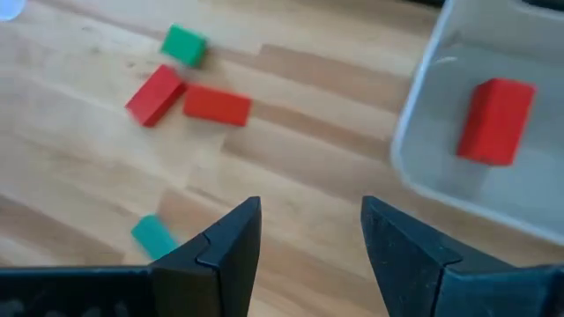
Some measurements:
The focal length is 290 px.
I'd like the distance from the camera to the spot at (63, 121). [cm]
31.9
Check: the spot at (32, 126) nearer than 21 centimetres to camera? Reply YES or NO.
NO
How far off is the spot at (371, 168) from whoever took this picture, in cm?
25.9
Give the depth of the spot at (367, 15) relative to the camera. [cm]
26.5
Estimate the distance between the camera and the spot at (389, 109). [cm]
25.9
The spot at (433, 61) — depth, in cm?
24.9
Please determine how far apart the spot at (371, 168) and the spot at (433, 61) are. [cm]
10.9
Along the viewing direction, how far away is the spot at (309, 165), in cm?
26.9
